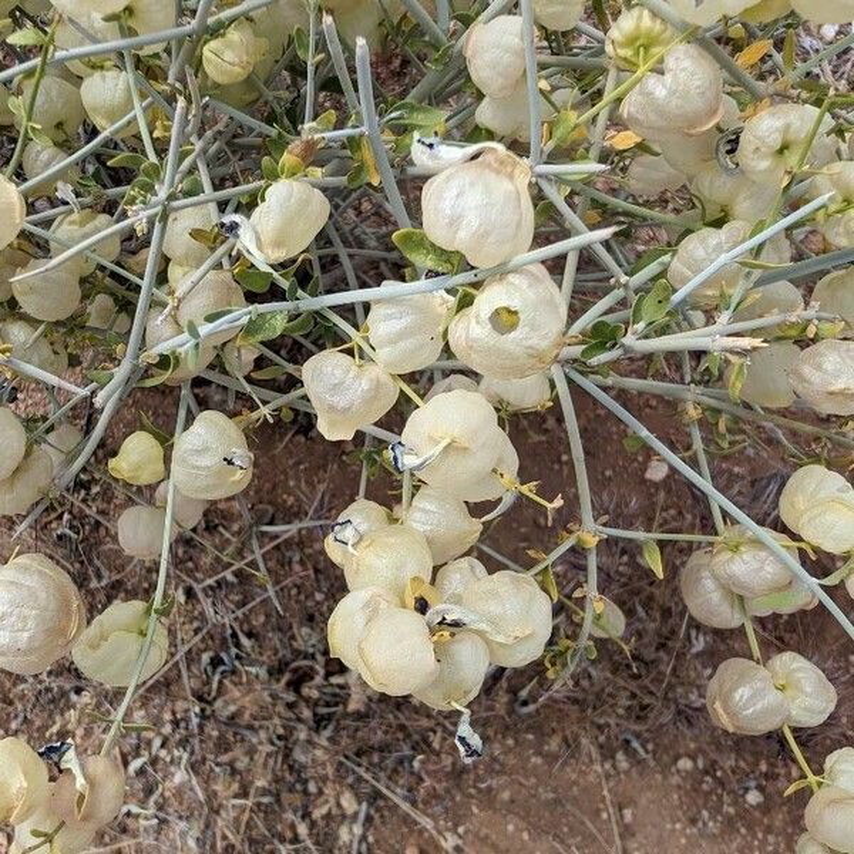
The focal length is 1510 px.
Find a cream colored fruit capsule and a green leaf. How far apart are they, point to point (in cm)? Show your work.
Cream colored fruit capsule: pixel (481, 208), depth: about 23.6 cm
Green leaf: pixel (426, 251), depth: about 25.7 cm
Difference across the image: about 1.0 cm
Depth difference = 25.7 - 23.6 = 2.1 cm
Straight-line distance = sqrt(difference across the image^2 + depth difference^2) = sqrt(1.0^2 + 2.1^2) = 2.3 cm
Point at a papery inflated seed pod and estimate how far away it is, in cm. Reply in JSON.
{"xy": [712, 252], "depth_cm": 28.3}
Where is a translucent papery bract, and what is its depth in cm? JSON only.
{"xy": [346, 393], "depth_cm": 27.3}
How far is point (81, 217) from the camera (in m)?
0.316
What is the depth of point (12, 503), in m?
0.310
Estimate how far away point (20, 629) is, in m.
0.283
